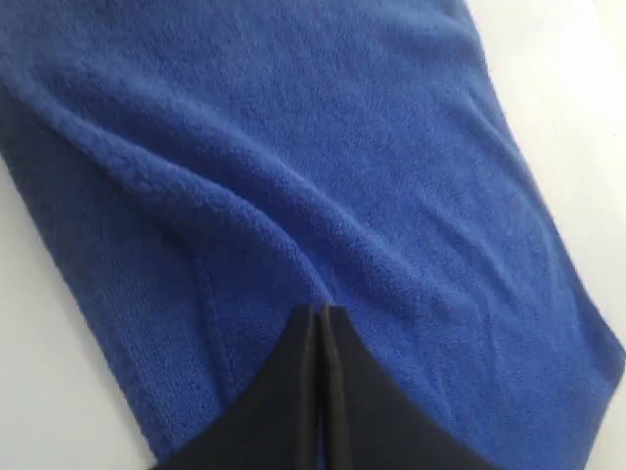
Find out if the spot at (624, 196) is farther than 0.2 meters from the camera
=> yes
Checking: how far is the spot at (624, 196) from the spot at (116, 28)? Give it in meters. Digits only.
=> 0.437
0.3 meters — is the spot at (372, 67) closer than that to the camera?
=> yes
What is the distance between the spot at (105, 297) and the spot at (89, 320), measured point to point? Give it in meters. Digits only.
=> 0.007
